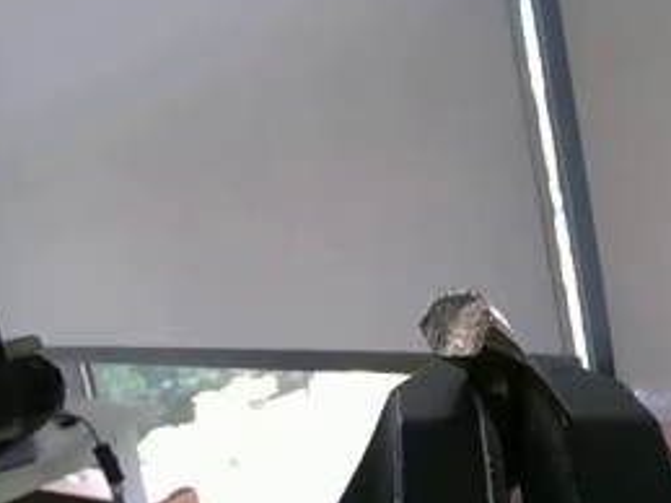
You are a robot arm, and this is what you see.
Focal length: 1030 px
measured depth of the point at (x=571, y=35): 99 centimetres.
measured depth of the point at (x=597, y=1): 96 centimetres.
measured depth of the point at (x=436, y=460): 7 centimetres.
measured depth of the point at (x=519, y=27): 101 centimetres.
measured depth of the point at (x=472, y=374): 9 centimetres.
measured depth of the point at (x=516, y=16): 101 centimetres.
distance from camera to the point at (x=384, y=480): 7 centimetres.
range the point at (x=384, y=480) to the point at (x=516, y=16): 98 centimetres.
